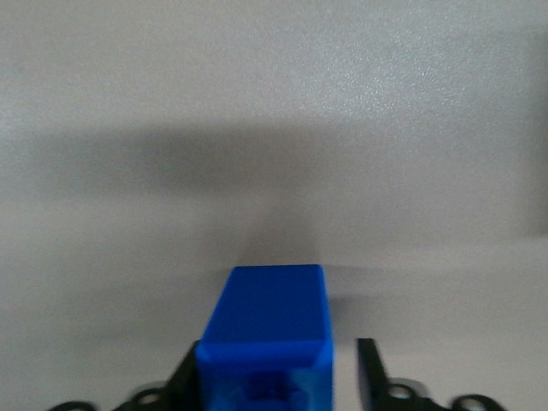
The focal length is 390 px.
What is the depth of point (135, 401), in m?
0.10
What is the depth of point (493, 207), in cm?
18.5
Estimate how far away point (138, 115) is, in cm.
17.0
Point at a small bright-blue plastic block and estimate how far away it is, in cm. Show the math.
Position in the image: (264, 349)
Edge pixels: (197, 359), (332, 359)
Apparent size = 332 - 197 = 135 px
True size ≈ 4.3 cm
Depth = focal length × true size / apparent size = 390 × 4.3 / 135 = 12.4 cm
